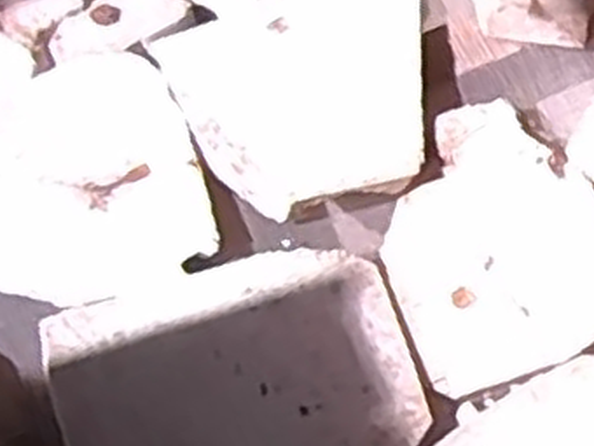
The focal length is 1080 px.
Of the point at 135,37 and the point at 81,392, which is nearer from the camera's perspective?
the point at 81,392

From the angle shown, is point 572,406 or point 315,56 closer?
point 572,406

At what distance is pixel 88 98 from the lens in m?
0.39

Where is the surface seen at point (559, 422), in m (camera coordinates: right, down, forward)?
(0.087, 0.066, 0.358)

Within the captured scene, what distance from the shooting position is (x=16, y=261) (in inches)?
14.16

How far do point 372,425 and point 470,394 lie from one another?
0.04 metres

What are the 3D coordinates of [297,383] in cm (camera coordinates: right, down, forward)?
(0.0, 5.3, 35.9)

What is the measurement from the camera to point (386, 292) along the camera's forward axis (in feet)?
1.23

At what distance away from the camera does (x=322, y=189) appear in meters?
0.37

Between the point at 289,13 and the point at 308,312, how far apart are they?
0.12m

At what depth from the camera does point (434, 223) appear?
1.268 ft

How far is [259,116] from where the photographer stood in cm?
38.4

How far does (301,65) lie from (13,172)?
11.0 cm

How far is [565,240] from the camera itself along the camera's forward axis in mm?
383

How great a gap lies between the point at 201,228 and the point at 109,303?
0.137 ft

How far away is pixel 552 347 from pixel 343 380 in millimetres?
75

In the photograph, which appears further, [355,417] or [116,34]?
[116,34]

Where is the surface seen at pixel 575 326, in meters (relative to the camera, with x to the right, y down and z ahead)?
(0.097, 0.036, 0.376)

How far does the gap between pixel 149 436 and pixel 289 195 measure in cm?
9.3

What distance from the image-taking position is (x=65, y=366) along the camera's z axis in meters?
0.35

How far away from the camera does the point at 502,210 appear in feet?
1.27
